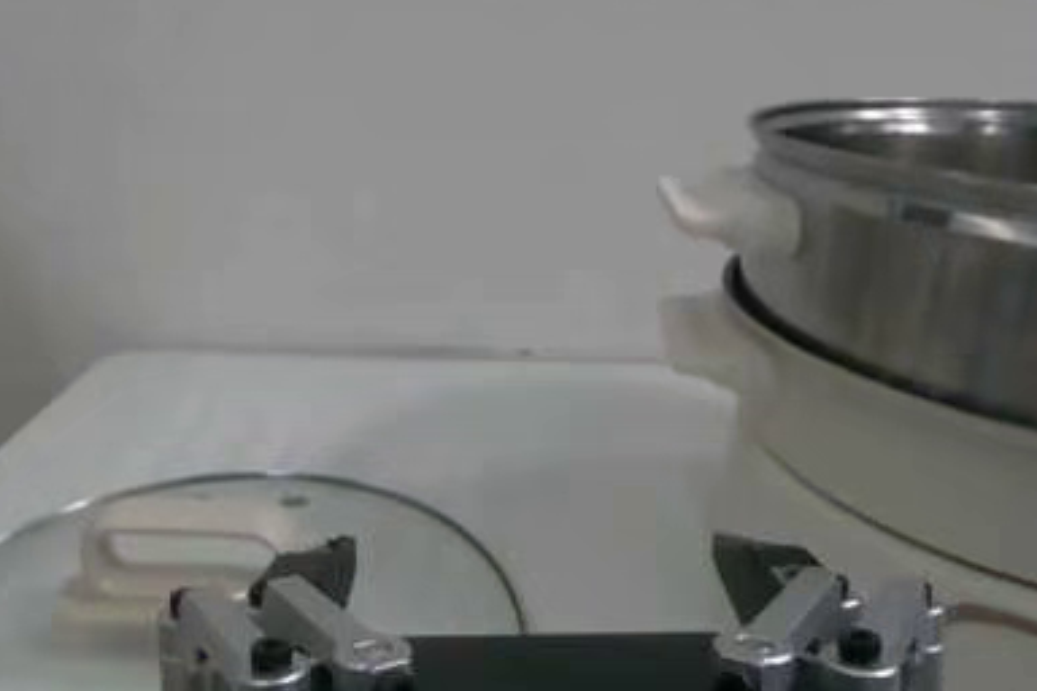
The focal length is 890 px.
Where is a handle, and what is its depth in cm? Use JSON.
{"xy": [727, 206], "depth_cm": 33.6}
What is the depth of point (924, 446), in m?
0.292
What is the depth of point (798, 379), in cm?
32.7
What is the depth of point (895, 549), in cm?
31.1
